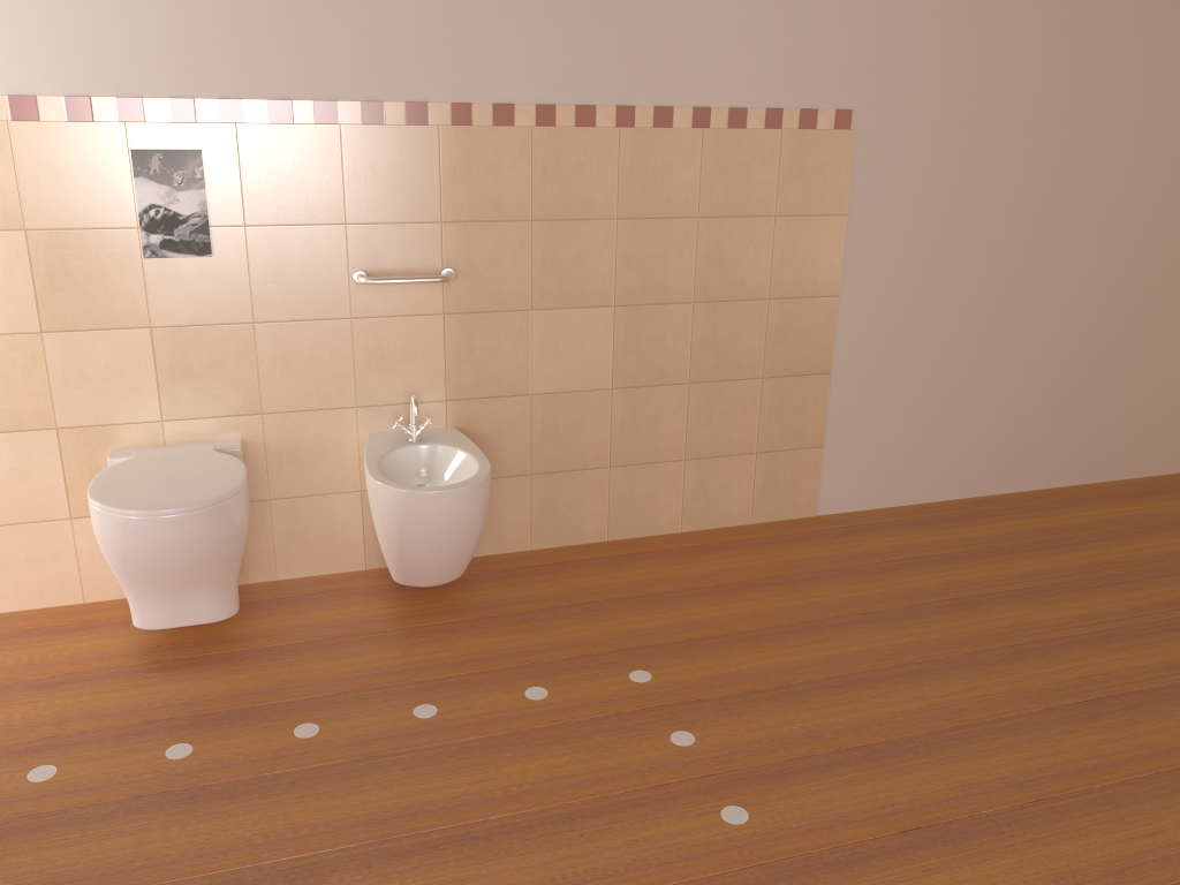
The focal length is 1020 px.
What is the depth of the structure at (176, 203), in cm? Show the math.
Edge pixels: (165, 149), (176, 257)
True size ~ 28.5 cm
Size in pixels = sqrt((176 - 165)**2 + (257 - 149)**2) = 109 px
Depth = focal length * true size / size in pixels = 1020 * 28.5 / 109 = 266.7 cm
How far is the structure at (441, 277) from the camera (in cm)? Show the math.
Edge pixels: (352, 277), (455, 275)
True size ~ 29.3 cm
Size in pixels = sqrt((455 - 352)**2 + (277 - 275)**2) = 103 px
Depth = focal length * true size / size in pixels = 1020 * 29.3 / 103 = 290.2 cm
